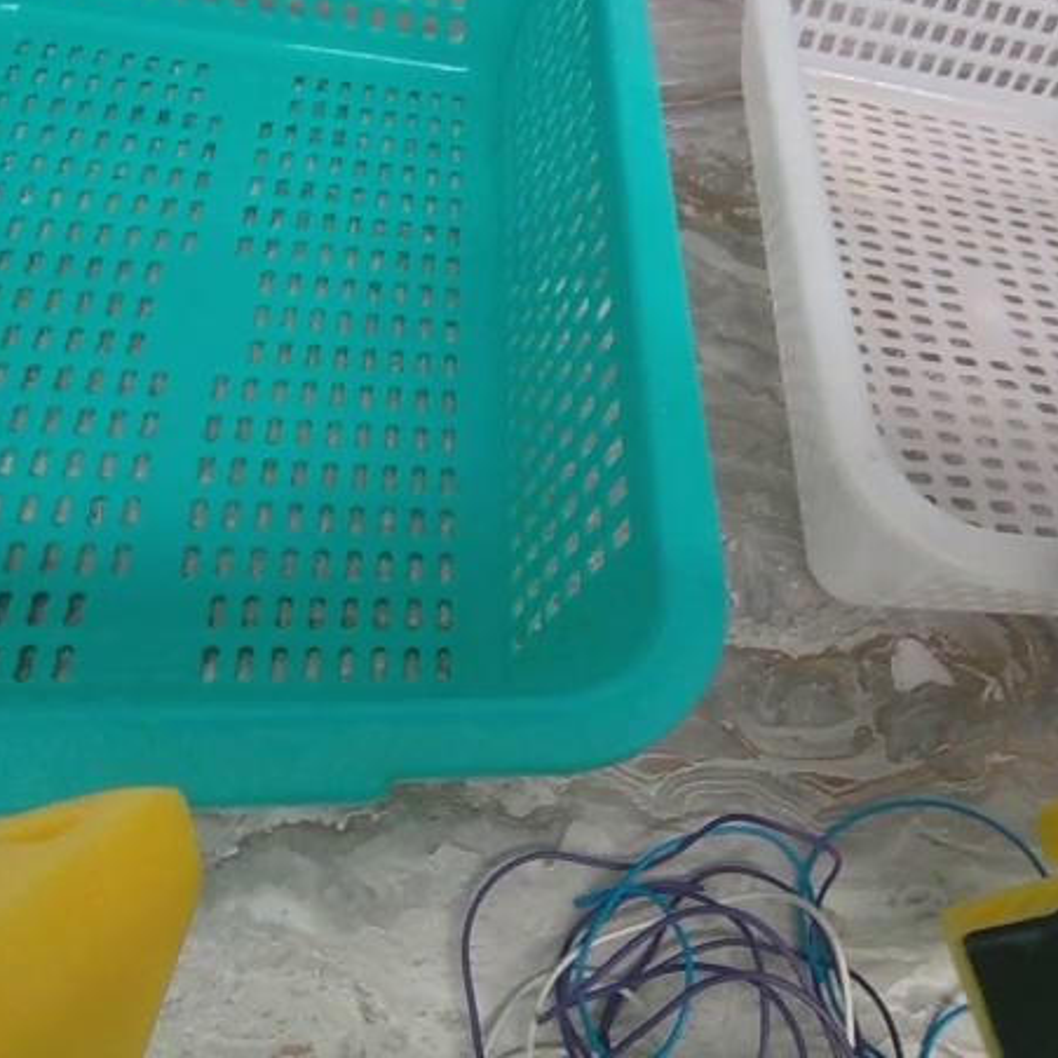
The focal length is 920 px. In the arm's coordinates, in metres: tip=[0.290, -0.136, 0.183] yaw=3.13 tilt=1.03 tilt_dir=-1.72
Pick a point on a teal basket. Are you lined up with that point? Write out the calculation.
Teal basket: pixel (296, 477)
Where the gripper would land if lowered straight down: (501, 985)
Error right in the picture: about -0.076 m
Error up in the picture: about 0.137 m
Picture right, in the arm's axes = (cos(yaw), sin(yaw)) = (cos(3.13), sin(3.13)) = (-1.000, 0.012)
Picture up, in the arm's axes = (-sin(yaw), cos(yaw)) = (-0.012, -1.000)
Move = error right * picture right + error up * picture up = -0.076 * (-1.000, 0.012) + 0.137 * (-0.012, -1.000) = (0.074, -0.138) m
New position = tip + move = (0.290, -0.136) + (0.074, -0.138) = (0.364, -0.274) m
Distance to move = sqrt(0.074^2 + (-0.138)^2) = 0.157 m
Lined up (within 0.02 m)? 0.157 >= 0.02, so no
